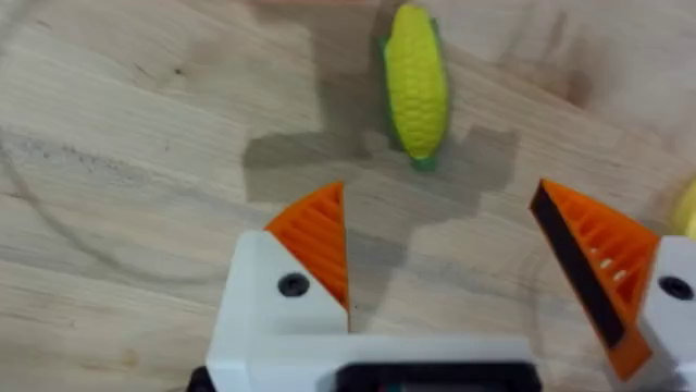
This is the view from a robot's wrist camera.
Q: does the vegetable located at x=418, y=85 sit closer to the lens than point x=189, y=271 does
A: yes
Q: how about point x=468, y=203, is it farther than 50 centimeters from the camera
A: no
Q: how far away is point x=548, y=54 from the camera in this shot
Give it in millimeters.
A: 259 millimeters
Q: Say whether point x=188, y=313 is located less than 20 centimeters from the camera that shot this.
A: no
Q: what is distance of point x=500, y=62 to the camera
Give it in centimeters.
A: 25.5 centimeters
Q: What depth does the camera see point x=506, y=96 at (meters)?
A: 0.262 meters
